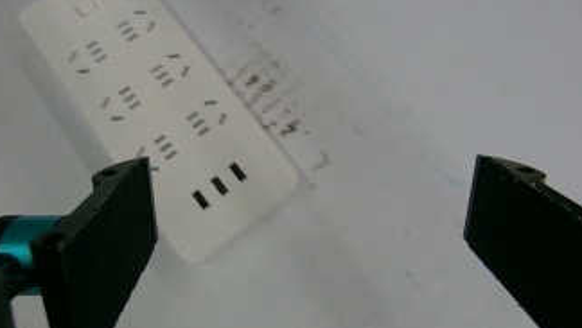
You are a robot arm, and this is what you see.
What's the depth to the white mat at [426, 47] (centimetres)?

29.4 cm

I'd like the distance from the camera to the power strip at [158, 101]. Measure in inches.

9.7 in

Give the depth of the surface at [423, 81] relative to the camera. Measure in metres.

0.287 m

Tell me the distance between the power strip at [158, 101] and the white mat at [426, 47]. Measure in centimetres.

19.8 cm

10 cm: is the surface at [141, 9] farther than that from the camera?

yes

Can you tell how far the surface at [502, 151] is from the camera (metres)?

0.278 m

